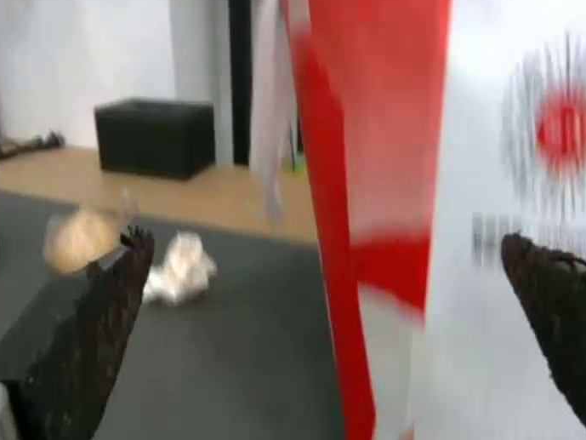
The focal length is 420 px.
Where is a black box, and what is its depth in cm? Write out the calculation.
Location: (146, 136)
Opposite edges: (97, 134), (214, 142)
Size in the image = √((214 − 97)² + (142 − 134)²) = 117 px
Physical size ≈ 22.6 cm
Distance = focal length × physical size ÷ size in the image = 420 × 22.6 ÷ 117 = 81.1 cm
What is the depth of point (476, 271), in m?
0.17
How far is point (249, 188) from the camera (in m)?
0.75
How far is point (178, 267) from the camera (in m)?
0.44
